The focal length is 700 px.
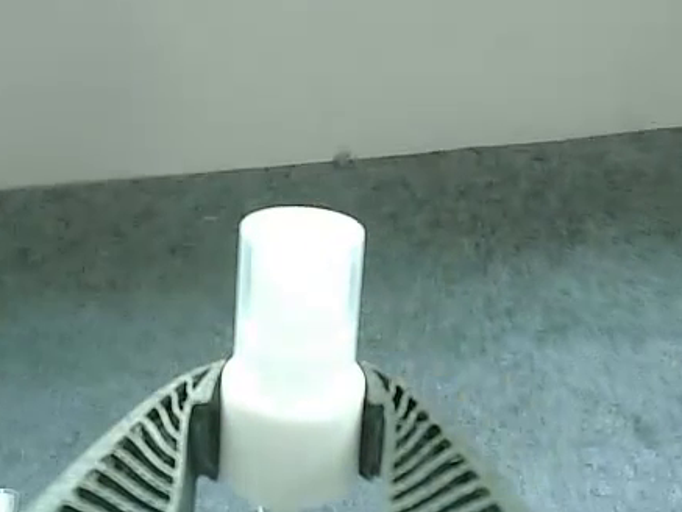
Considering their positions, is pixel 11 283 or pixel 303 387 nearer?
pixel 303 387

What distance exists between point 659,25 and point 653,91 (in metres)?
0.056

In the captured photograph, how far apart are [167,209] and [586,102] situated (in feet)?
0.990

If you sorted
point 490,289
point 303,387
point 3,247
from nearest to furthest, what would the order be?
1. point 303,387
2. point 490,289
3. point 3,247

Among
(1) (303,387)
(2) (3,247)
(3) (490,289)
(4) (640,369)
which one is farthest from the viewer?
(2) (3,247)

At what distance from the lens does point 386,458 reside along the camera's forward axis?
101mm

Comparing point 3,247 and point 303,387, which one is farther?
point 3,247

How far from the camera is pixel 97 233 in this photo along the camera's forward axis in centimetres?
49.8

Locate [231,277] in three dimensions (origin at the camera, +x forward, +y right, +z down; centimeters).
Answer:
(46.9, -7.3, 1.4)

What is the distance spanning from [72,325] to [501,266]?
0.926ft

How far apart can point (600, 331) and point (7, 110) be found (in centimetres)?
40.6

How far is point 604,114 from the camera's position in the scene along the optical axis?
0.495 m

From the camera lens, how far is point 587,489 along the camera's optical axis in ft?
1.242

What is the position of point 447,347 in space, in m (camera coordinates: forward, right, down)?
(0.431, 0.065, 0.056)

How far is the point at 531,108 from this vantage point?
1.591 feet

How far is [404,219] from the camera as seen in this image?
48.6cm

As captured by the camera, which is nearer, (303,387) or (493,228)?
(303,387)

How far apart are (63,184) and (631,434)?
1.380 ft

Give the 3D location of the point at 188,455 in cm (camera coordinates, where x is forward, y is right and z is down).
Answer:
(10.3, -2.3, 2.9)

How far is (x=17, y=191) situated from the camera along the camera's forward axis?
526 mm

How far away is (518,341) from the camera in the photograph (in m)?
0.430

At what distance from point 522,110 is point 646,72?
0.265 ft

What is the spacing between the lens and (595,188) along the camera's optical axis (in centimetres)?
48.7
